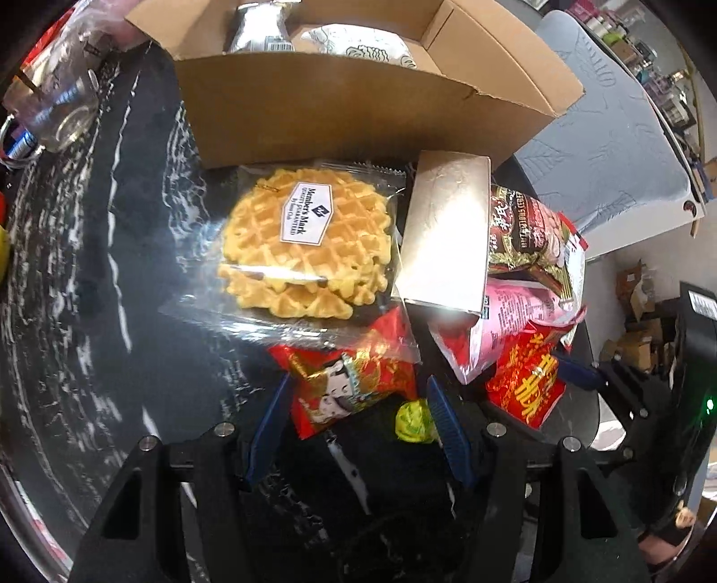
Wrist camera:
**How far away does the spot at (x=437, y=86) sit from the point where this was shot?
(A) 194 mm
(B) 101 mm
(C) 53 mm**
(B) 101 mm

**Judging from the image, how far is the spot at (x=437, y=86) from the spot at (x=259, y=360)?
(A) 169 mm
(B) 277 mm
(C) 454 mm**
(A) 169 mm

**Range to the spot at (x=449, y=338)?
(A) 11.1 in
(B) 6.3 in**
(B) 6.3 in

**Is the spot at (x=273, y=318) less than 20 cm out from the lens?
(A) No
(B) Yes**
(B) Yes

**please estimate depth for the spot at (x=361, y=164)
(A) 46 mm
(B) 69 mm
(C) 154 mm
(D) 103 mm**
(C) 154 mm

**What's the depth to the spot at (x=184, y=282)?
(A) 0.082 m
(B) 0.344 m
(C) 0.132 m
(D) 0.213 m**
(C) 0.132 m

